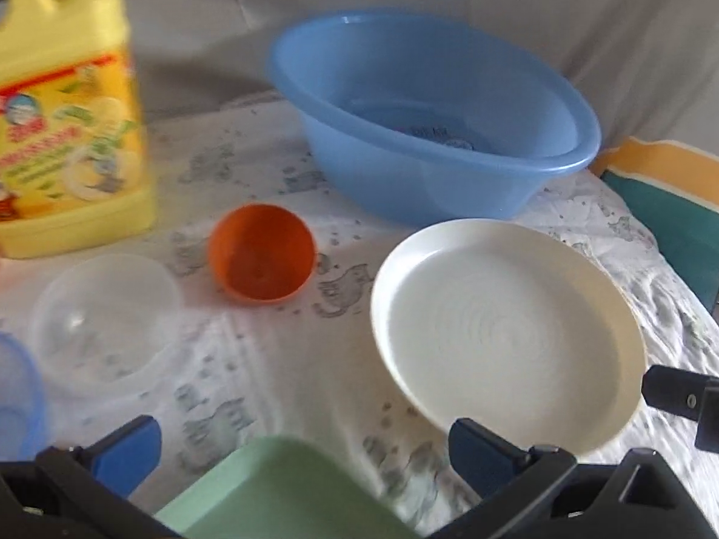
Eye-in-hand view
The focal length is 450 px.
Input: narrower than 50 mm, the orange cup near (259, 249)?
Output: No.
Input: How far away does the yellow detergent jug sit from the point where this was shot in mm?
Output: 230 mm.
